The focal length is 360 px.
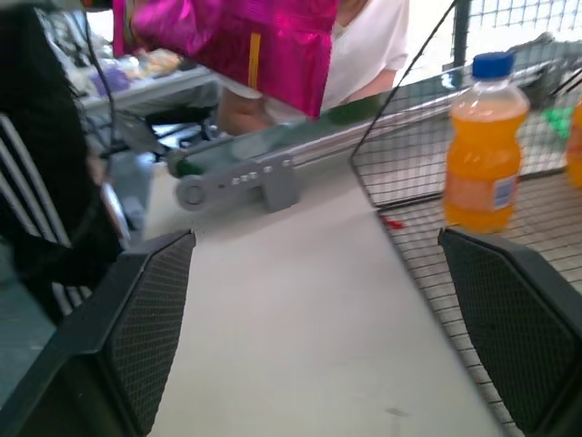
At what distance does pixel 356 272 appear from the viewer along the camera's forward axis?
1.091ft

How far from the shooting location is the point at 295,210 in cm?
44.3

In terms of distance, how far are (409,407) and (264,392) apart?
0.319 feet

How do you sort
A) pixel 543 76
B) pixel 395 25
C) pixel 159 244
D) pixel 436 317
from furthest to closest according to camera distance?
pixel 395 25 → pixel 543 76 → pixel 436 317 → pixel 159 244

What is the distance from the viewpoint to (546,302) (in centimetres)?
6.2

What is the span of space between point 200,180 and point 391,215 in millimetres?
215

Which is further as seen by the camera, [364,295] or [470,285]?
[364,295]

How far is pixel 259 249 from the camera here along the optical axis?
39.2 cm

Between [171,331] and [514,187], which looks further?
[514,187]

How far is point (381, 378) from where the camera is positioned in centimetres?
24.4

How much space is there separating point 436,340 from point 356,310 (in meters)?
0.064

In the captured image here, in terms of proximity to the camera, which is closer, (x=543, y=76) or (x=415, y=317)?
(x=415, y=317)

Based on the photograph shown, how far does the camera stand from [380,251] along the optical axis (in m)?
0.349

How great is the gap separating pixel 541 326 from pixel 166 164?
484 millimetres

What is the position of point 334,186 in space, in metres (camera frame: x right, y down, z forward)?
(0.061, -0.043, 0.473)

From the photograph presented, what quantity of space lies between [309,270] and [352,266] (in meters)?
0.041

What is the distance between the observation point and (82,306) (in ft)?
0.202

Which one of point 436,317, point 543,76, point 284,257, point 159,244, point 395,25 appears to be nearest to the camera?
point 159,244

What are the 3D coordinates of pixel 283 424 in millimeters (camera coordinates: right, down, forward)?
(-3, 134, 230)

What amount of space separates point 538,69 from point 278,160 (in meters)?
0.422

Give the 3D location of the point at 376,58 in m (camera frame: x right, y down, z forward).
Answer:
(0.217, -0.389, 0.867)

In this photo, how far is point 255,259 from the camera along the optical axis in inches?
14.98

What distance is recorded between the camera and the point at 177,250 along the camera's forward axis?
0.086 meters
